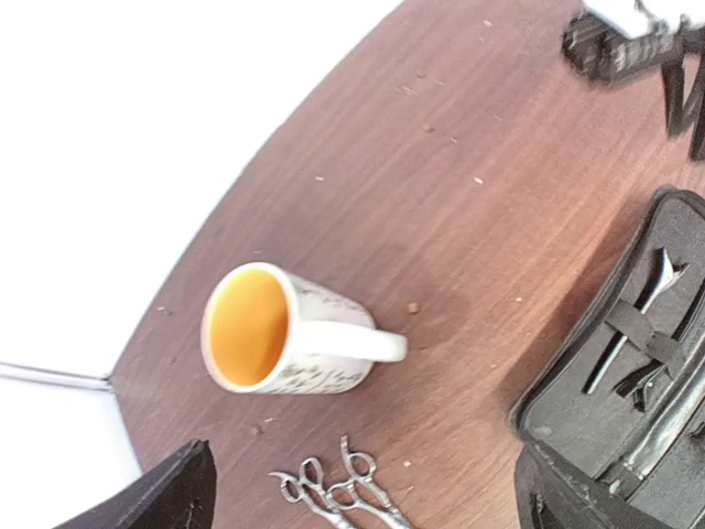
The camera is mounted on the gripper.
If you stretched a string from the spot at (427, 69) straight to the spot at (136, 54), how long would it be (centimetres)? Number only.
34.3
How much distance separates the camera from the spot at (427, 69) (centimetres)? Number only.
38.1
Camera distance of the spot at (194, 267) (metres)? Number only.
0.481
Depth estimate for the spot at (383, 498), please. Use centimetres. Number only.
27.6
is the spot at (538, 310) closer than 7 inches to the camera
no
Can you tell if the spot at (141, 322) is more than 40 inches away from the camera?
no
